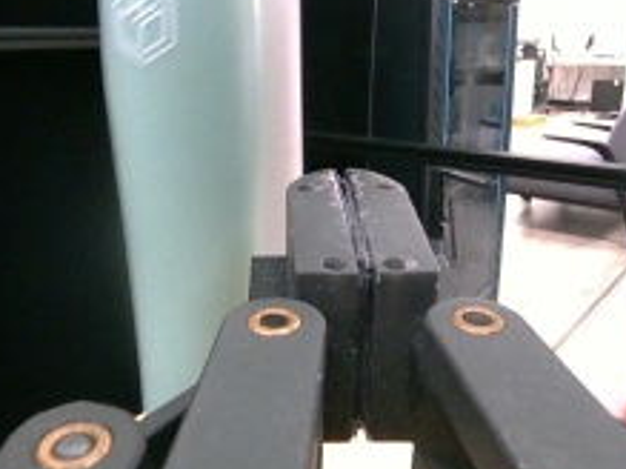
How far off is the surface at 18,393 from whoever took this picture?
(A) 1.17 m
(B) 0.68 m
(A) 1.17 m
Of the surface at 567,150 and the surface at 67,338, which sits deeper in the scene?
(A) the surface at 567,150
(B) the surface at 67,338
(A) the surface at 567,150
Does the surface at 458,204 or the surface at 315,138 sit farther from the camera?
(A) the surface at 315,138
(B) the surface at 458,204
(B) the surface at 458,204
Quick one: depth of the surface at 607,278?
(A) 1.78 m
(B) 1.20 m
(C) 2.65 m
(C) 2.65 m
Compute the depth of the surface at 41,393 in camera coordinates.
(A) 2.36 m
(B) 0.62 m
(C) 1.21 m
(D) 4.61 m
(C) 1.21 m
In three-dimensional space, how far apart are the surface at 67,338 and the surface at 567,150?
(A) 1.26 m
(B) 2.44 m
(B) 2.44 m
